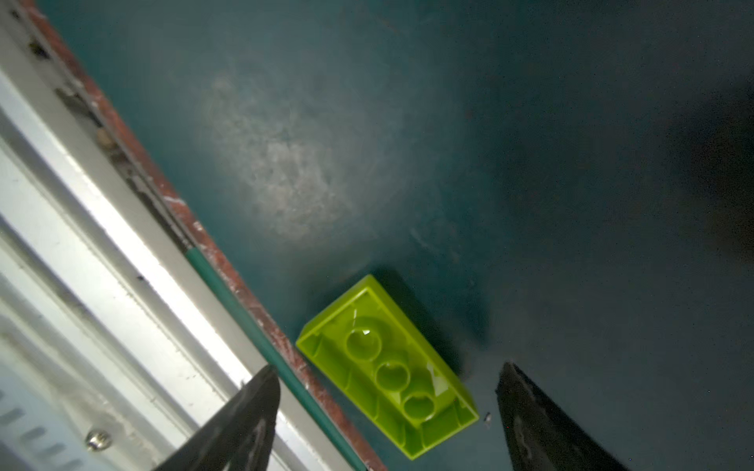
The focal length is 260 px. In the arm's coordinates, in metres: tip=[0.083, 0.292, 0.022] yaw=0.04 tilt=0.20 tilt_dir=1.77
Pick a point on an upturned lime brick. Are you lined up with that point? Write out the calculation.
Upturned lime brick: pixel (392, 377)
Where the gripper would land: (386, 377)
Error right in the picture ≈ 0.002 m
Error up in the picture ≈ -0.002 m
Picture right, in the arm's axes = (cos(yaw), sin(yaw)) = (cos(0.04), sin(0.04)) = (0.999, 0.040)
Picture up, in the arm's axes = (-sin(yaw), cos(yaw)) = (-0.040, 0.999)
Move = error right × picture right + error up × picture up = 0.002 × (0.999, 0.040) + (-0.002) × (-0.040, 0.999) = (0.002, -0.002) m
New position = tip + move = (0.083, 0.292) + (0.002, -0.002) = (0.085, 0.290) m
Length of the move = √(0.002² + (-0.002)²) = 0.003 m
Lined up (within 0.02 m)? 0.003 < 0.02, so yes
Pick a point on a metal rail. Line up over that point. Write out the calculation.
Metal rail: pixel (122, 252)
Where the gripper would land: (386, 377)
Error right in the picture ≈ -0.097 m
Error up in the picture ≈ 0.040 m
Picture right, in the arm's axes = (cos(yaw), sin(yaw)) = (cos(0.04), sin(0.04)) = (0.999, 0.040)
Picture up, in the arm's axes = (-sin(yaw), cos(yaw)) = (-0.040, 0.999)
Move = error right × picture right + error up × picture up = -0.097 × (0.999, 0.040) + 0.040 × (-0.040, 0.999) = (-0.099, 0.036) m
New position = tip + move = (0.083, 0.292) + (-0.099, 0.036) = (-0.016, 0.328) m
Length of the move = √((-0.099)² + 0.036²) = 0.105 m
Lined up to begin with (within 0.02 m)? 0.105 ≥ 0.02, so no
